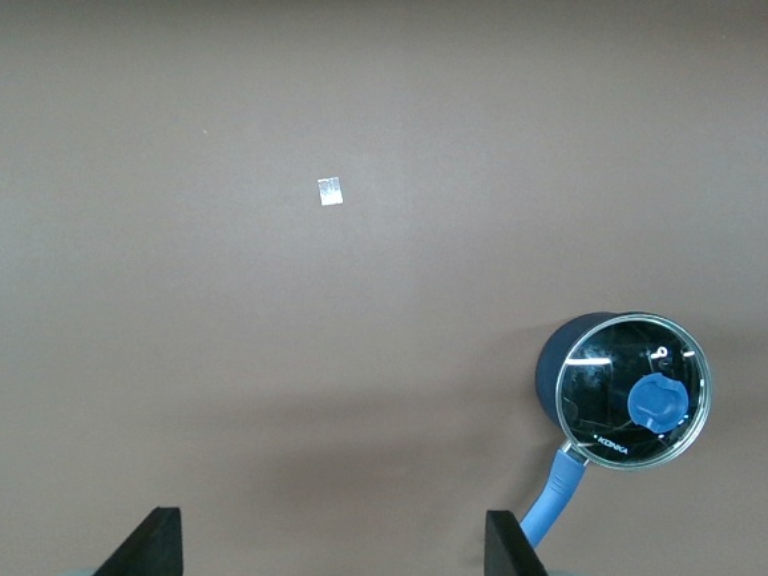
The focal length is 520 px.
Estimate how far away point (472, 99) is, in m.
0.595
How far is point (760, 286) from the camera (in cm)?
62.3
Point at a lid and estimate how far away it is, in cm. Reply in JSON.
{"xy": [634, 386], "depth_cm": 50.3}
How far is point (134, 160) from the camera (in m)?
0.595
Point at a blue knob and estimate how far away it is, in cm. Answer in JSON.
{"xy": [658, 402], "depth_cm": 50.8}
